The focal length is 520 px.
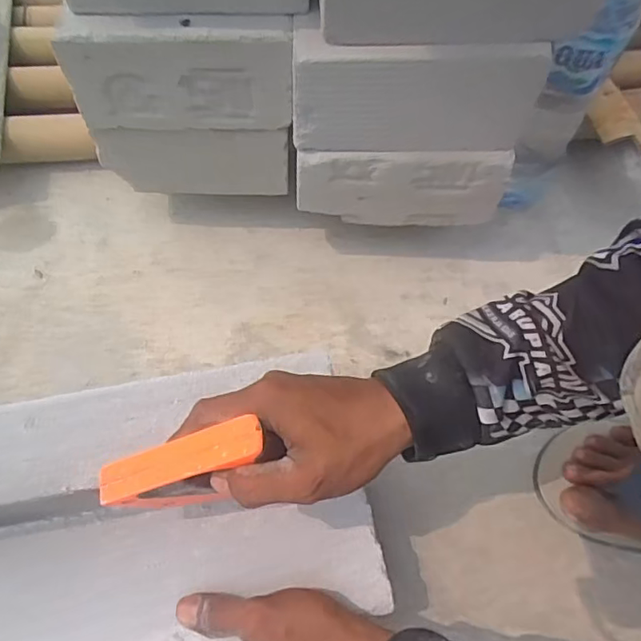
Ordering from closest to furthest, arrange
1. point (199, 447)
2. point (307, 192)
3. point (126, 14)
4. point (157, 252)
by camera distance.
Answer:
point (199, 447) → point (126, 14) → point (307, 192) → point (157, 252)

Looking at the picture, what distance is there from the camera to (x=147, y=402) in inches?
17.09

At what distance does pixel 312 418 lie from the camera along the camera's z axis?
300 millimetres

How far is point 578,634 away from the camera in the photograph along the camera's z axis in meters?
0.453

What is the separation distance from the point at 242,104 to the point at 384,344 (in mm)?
282

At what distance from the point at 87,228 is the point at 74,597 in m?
0.401

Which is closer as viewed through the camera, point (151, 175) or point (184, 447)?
point (184, 447)

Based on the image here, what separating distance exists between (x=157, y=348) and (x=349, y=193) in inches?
10.00

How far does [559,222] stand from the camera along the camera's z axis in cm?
67.4

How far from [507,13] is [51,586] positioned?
0.527m

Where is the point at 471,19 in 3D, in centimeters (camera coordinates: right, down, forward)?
(11.4, -22.8, 38.9)

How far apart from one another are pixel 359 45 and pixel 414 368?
252 mm

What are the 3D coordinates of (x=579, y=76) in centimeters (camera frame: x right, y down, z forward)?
(23.8, -22.6, 48.7)

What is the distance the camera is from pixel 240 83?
0.435 m

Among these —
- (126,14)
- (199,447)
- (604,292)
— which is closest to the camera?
(199,447)

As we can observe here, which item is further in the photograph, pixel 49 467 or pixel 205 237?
pixel 205 237

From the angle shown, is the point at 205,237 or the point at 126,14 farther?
the point at 205,237

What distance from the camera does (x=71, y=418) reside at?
421mm

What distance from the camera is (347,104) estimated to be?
0.426 meters

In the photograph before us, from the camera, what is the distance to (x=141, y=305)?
567 mm

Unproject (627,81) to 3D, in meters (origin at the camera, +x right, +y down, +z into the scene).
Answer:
(0.406, -0.318, 0.709)

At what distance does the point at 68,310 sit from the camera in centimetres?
55.5

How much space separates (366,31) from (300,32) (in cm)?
5.5
